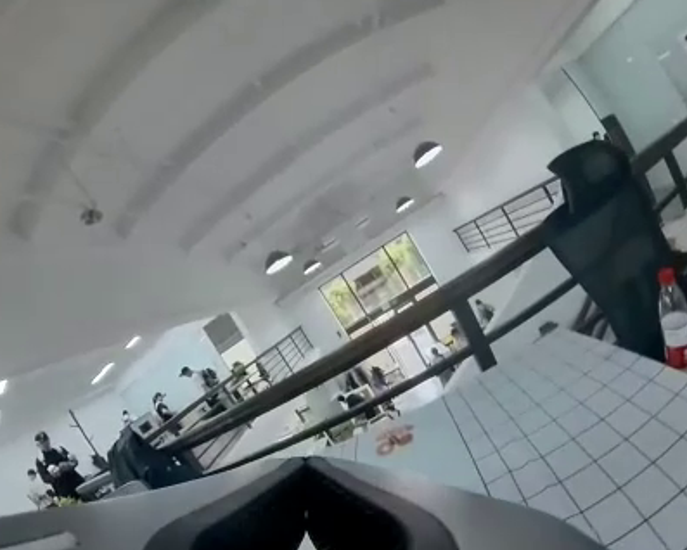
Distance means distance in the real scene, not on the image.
Prompt: Say how far the spot at pixel column 393, row 132 is from the spot at pixel column 179, row 187.
Response: ~3.62 metres

Prompt: distance the spot at pixel column 243, row 87 and the spot at pixel column 352, row 101
Response: ~1.60 metres

Prompt: Estimate depth: the spot at pixel column 502, row 334.
Response: ~0.82 metres

Prompt: Say the depth of the spot at pixel column 495, row 386.
Response: ~0.63 metres

